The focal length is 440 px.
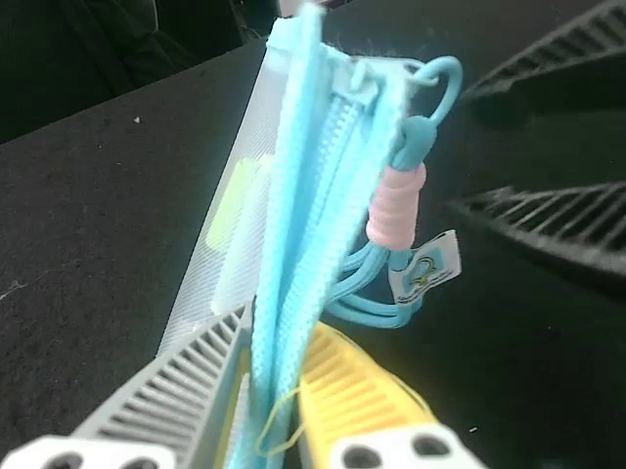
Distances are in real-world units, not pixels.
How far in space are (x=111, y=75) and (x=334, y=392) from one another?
68.7 cm

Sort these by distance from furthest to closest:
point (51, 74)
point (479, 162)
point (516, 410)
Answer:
point (51, 74)
point (479, 162)
point (516, 410)

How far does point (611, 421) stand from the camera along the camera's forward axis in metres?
0.203

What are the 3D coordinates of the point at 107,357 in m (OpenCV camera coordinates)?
(-0.120, 0.079, 0.275)

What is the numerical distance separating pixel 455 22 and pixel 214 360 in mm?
378

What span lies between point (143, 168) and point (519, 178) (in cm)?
28.3

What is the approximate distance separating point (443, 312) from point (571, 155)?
136 millimetres

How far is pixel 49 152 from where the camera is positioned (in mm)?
408

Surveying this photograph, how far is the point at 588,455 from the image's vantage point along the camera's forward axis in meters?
0.198

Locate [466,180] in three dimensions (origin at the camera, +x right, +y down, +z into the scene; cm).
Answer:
(10.7, -3.2, 29.3)

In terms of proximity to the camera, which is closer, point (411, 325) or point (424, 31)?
point (411, 325)

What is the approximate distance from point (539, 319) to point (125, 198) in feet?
0.977

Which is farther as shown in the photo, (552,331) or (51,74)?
(51,74)

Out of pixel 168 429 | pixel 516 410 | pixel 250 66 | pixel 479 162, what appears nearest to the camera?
pixel 168 429

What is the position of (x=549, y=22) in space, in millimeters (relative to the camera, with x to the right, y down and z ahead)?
(197, -164, 356)

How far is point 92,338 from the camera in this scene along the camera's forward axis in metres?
0.285

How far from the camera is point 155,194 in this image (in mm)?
347

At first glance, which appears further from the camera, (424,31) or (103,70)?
(103,70)

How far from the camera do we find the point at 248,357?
116 mm

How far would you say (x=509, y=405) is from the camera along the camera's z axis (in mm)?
216

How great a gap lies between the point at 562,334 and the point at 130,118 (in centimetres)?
37.5

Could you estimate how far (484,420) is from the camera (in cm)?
21.5

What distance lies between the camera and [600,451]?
19.8 cm
